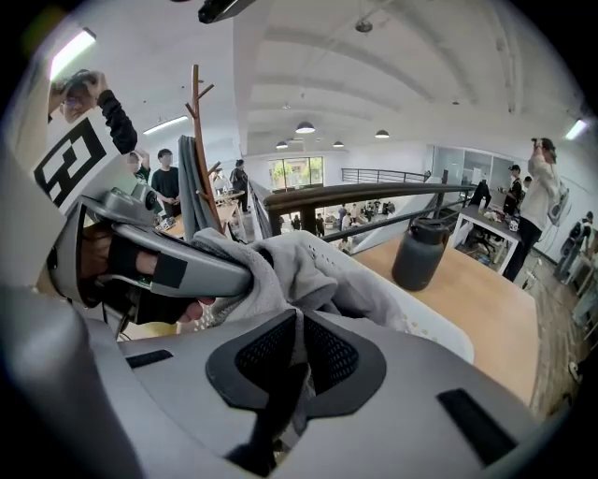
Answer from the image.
What depth would a depth sensor at the camera report for the coat rack @ column 198, row 141?
A) 0.176 metres B) 0.289 metres C) 0.474 metres D) 0.107 metres
C

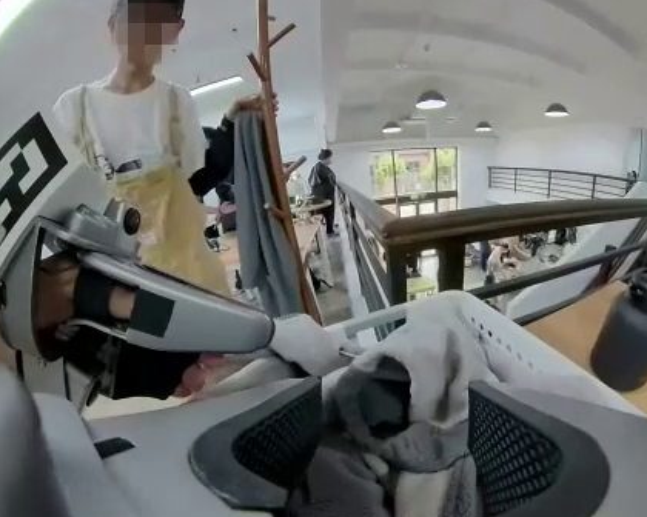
What depth would a depth sensor at the camera report for the railing @ column 510, row 228?
A) 0.210 metres B) 0.441 metres
B

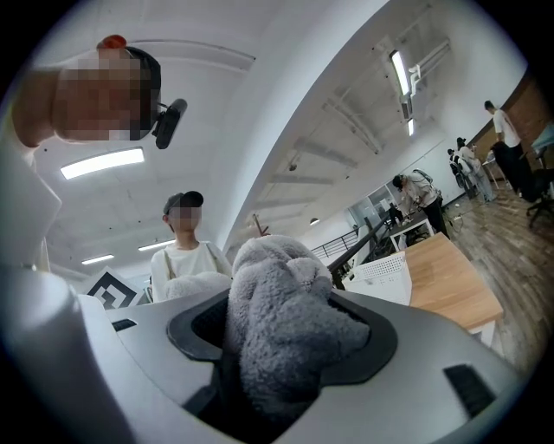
What depth would a depth sensor at the camera report for the white perforated basket @ column 381, row 270?
A) 0.363 metres B) 0.538 metres
B

